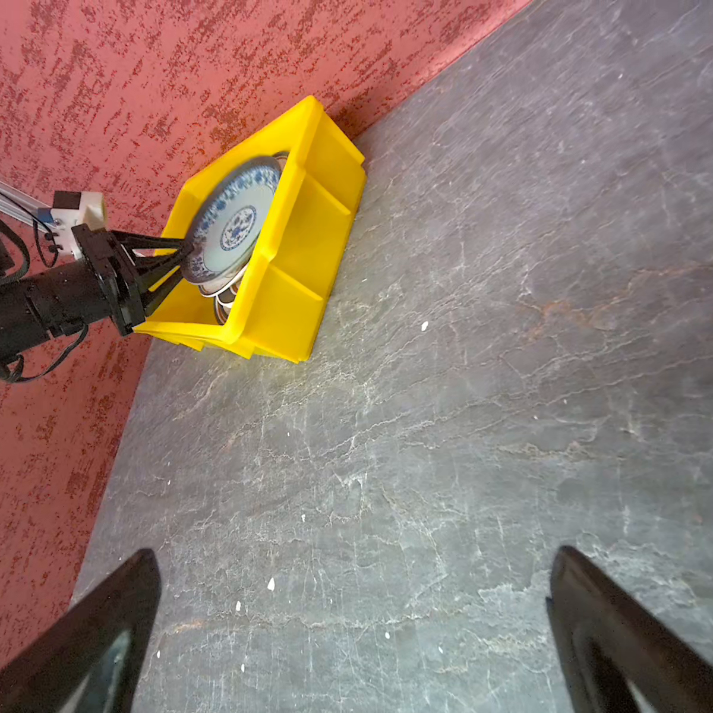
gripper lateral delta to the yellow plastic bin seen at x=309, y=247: Left by 3 centimeters
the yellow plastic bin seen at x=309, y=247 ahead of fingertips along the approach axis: 34 centimeters
